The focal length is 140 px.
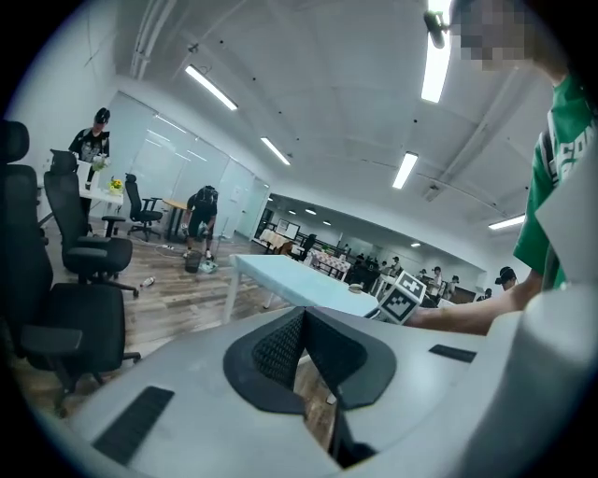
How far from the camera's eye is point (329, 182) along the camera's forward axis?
14.135 feet

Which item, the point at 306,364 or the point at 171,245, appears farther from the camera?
the point at 171,245

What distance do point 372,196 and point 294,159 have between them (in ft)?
10.066

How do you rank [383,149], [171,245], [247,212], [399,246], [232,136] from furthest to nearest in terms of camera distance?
[247,212] > [399,246] > [232,136] > [383,149] > [171,245]

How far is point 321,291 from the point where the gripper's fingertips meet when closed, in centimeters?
96.6

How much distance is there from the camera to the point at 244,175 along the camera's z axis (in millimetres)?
3990

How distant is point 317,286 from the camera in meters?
1.085

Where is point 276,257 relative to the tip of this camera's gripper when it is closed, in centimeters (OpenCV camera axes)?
(-29.1, 15.0, 138.8)

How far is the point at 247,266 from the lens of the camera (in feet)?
3.232

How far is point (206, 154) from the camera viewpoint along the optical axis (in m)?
2.732

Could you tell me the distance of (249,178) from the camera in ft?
13.708

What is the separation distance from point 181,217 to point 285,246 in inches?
110.40

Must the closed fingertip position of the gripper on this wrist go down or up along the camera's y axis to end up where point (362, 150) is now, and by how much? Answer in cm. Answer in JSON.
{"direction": "up", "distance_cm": 232.0}

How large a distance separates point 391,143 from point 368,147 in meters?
0.630

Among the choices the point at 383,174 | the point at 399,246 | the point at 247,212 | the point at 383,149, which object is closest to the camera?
the point at 383,149

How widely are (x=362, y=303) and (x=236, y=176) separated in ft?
14.279

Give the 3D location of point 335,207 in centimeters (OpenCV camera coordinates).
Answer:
(102.9, -94.5, 422.1)

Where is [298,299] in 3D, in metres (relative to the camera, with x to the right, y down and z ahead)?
(-0.024, 0.373, 0.823)

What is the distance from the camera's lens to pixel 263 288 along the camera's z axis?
2227mm

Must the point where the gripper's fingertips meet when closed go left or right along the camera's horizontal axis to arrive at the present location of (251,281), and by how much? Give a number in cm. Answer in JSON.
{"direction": "left", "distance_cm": 86.7}

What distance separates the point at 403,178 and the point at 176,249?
4322 mm

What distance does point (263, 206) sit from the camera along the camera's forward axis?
5197 mm

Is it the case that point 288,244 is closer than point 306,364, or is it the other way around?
point 306,364

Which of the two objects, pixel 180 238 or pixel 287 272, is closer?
pixel 287 272

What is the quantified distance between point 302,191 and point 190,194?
3333 mm

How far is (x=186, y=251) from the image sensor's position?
2.114 metres

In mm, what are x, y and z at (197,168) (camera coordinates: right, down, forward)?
(-2485, -1664, 2700)
